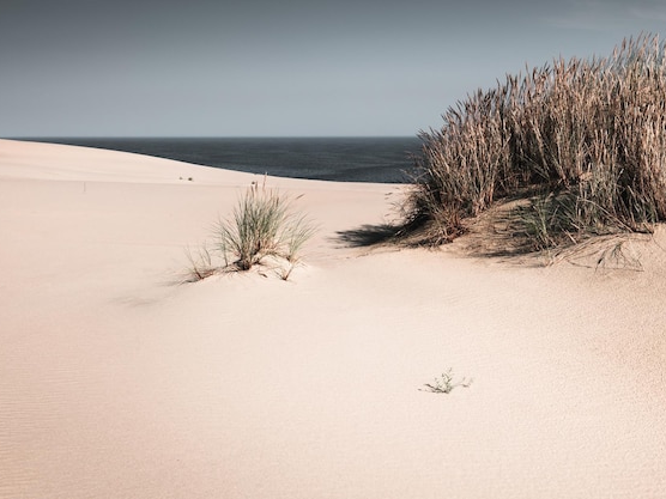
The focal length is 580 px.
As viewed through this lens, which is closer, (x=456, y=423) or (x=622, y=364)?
(x=456, y=423)

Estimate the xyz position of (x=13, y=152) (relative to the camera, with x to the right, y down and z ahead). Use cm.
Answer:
(-1549, -471, 2798)

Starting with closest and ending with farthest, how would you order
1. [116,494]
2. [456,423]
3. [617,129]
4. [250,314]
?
[116,494], [456,423], [250,314], [617,129]

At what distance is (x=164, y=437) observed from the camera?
3.01m

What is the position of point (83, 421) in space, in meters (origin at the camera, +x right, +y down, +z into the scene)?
(-1.37, 0.95, 3.17)

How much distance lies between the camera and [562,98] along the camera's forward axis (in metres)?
7.46

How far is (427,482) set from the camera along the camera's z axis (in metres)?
2.65

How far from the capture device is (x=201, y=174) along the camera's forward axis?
26.8 metres

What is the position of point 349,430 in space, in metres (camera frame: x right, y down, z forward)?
(0.08, 0.95, 3.08)

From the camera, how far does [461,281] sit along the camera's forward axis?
18.8 ft

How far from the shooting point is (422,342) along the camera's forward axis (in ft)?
13.9

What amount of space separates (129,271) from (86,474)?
13.6 ft

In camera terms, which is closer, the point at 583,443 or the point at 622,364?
the point at 583,443

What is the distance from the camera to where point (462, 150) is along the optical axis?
7760mm

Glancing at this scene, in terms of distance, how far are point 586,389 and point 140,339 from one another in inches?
122

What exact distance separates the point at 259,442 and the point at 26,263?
5171 mm

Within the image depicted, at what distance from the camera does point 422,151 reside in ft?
26.8

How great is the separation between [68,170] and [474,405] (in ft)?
78.0

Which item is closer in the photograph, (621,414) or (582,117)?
(621,414)

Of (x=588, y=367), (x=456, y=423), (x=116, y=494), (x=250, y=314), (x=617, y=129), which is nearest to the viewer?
(x=116, y=494)

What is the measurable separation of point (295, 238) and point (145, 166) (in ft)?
73.5

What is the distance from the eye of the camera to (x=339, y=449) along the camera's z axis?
2910 millimetres

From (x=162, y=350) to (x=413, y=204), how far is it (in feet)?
16.4
